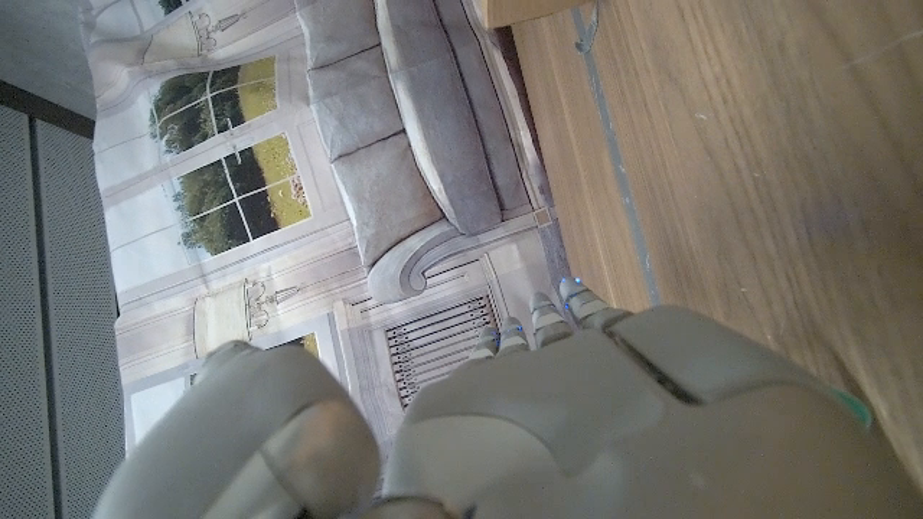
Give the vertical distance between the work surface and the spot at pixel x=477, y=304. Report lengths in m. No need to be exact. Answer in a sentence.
It's 0.16 m up.
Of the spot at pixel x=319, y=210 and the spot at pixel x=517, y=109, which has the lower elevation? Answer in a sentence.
The spot at pixel x=517, y=109 is lower.
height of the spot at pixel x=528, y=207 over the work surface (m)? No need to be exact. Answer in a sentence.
Its height is 0.04 m.
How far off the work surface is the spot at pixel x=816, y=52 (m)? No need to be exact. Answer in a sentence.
It's 0.00 m up.
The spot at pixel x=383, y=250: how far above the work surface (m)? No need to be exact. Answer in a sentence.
Its height is 0.30 m.
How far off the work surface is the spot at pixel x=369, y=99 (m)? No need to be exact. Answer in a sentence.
It's 0.27 m up.
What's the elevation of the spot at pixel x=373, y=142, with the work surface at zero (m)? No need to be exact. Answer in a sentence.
It's 0.28 m up.
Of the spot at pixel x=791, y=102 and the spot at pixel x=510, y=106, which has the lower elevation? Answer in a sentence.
It's the spot at pixel x=791, y=102.
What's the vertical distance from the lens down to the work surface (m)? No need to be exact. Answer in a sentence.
The camera is at 0.12 m.
